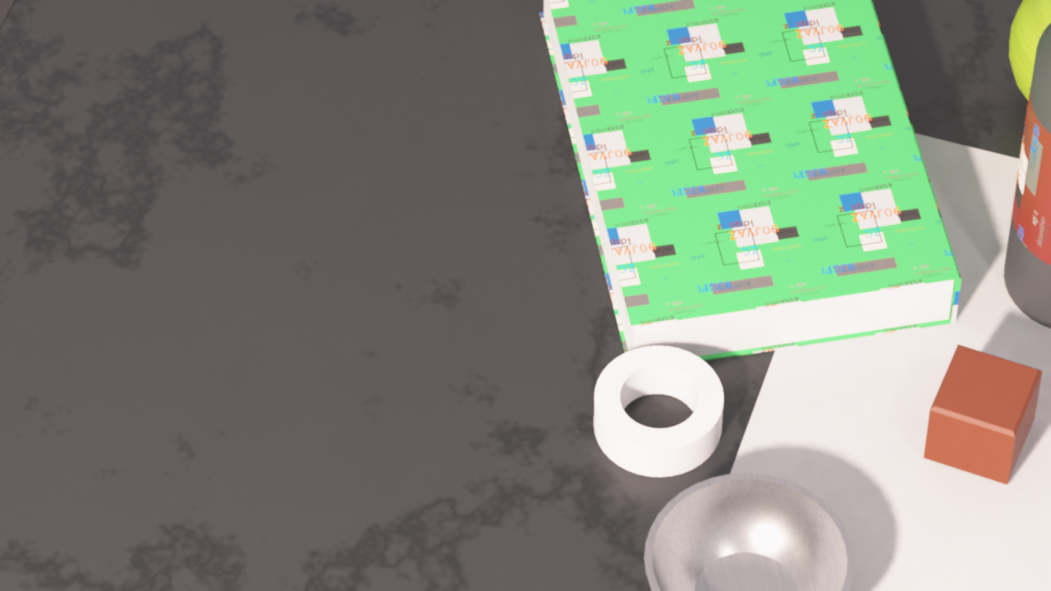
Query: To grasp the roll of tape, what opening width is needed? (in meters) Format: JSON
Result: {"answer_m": 0.05}
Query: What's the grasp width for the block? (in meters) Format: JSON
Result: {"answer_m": 0.04}
